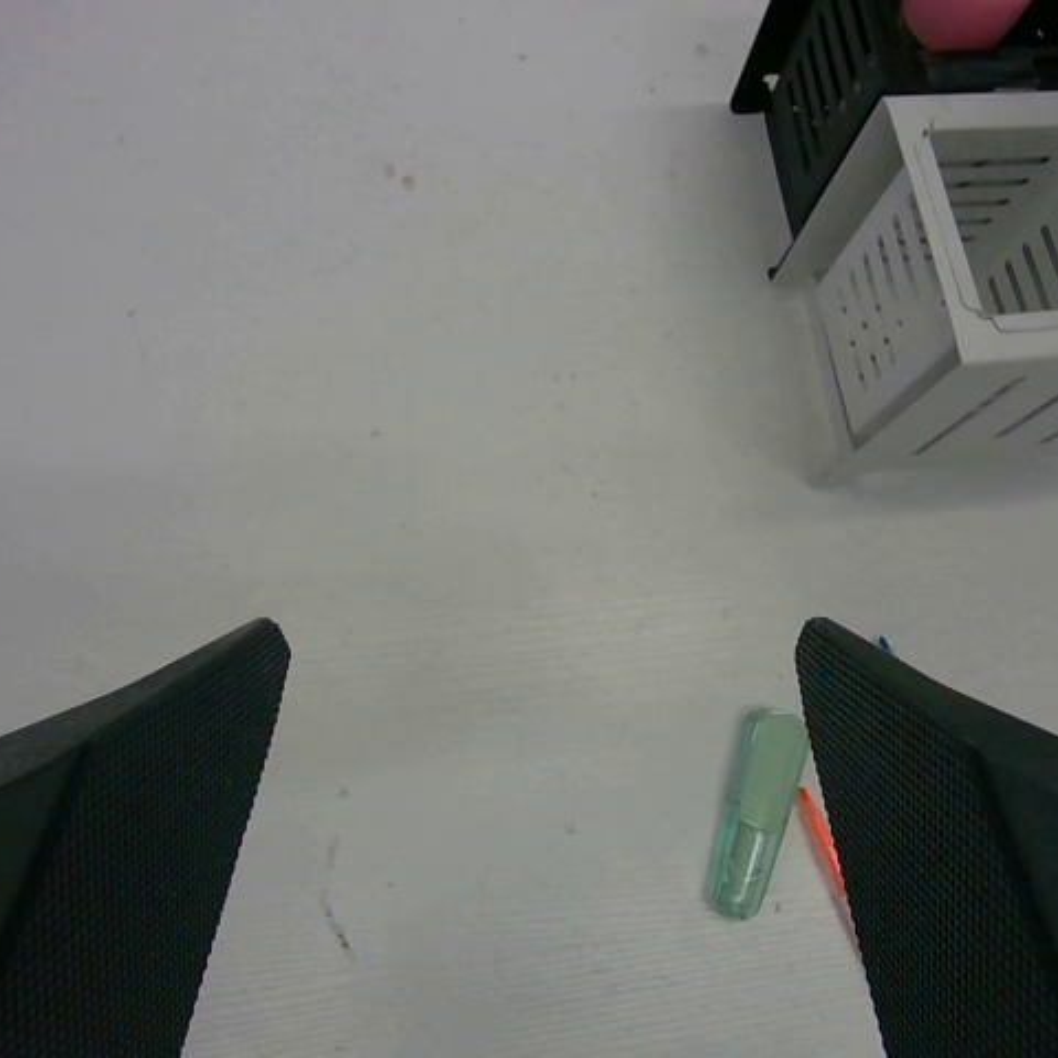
Operator: Is the breadth of the green marker smaller than 60 millimetres?
Robot: Yes
Operator: From end to end, how long is the green marker, in mm? A rough figure will do.
Robot: 86
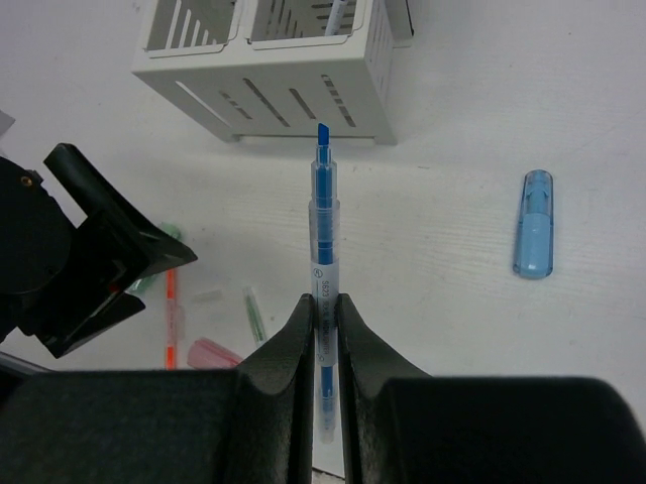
Operator: From end to end, how long is the blue marker, in mm? A rough figure will do.
Robot: 87
